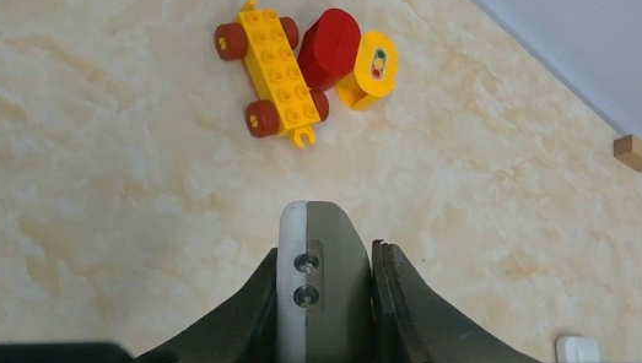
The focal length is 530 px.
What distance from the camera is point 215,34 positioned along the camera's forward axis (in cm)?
40.6

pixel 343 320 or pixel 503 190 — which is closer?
pixel 343 320

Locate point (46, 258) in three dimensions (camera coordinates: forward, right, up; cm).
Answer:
(31.7, -16.3, -4.6)

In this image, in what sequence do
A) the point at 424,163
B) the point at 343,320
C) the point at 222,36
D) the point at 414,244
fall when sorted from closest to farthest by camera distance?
the point at 343,320, the point at 222,36, the point at 414,244, the point at 424,163

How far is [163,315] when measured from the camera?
0.339 m

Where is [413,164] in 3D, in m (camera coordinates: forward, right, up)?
(0.474, 0.083, 0.015)

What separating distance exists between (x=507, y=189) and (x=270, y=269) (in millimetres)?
444

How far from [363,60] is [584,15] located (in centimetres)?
30.1

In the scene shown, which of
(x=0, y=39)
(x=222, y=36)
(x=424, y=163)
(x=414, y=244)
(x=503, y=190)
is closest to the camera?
(x=0, y=39)

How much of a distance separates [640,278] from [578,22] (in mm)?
300

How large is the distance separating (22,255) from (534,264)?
1.429 feet

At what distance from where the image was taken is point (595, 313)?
0.538 m

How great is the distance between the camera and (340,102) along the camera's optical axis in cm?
45.4

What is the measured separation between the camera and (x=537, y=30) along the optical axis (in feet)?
2.008

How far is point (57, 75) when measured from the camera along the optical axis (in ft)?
1.145

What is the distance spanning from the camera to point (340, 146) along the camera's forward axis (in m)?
0.442

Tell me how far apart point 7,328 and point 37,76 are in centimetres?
15.6

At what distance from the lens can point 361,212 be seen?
0.433 metres

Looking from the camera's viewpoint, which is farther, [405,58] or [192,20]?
[405,58]

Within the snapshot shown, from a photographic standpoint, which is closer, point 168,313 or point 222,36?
point 168,313

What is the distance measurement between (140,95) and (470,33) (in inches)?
14.08

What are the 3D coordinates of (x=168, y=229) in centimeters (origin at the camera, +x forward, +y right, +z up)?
(35.6, -10.1, -3.2)

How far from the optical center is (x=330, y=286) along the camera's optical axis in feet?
0.363
